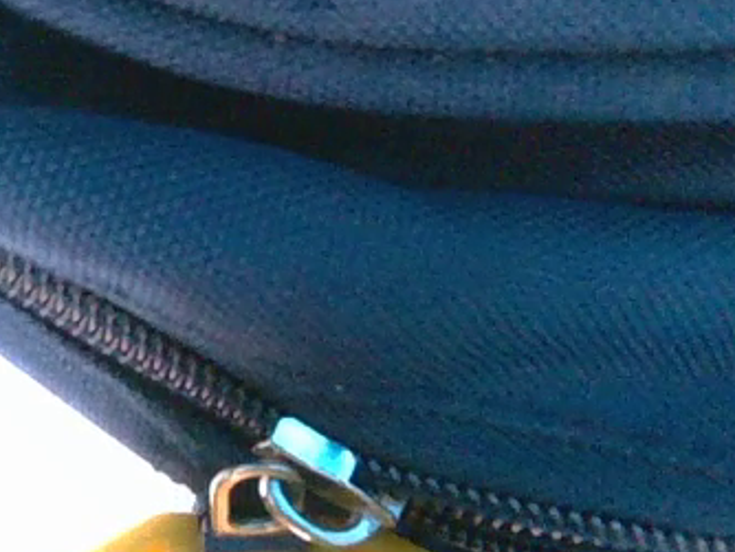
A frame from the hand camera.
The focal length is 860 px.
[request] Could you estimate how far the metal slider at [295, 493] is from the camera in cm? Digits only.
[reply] 8.2
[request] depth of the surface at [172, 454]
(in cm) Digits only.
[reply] 8.8
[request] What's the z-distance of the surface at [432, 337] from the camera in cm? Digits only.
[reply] 7.7
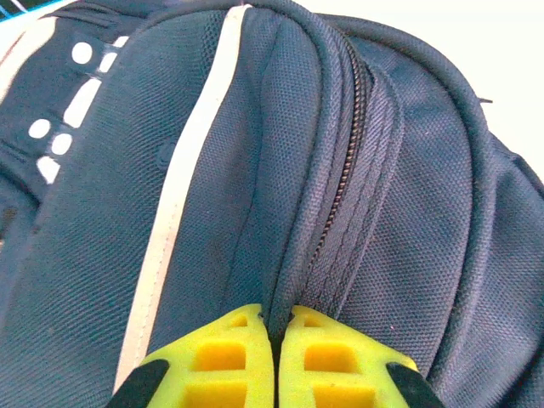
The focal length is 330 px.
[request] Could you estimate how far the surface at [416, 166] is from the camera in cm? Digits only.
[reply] 8.9
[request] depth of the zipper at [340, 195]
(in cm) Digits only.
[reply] 8.3
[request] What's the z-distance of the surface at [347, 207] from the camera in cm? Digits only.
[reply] 8.4
